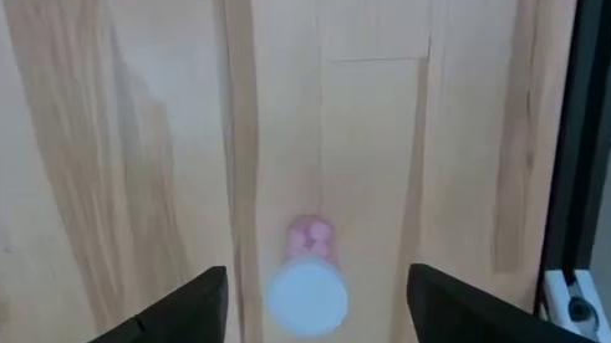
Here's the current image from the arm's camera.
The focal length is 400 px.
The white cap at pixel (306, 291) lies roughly 2.0 centimetres from the fingertips.
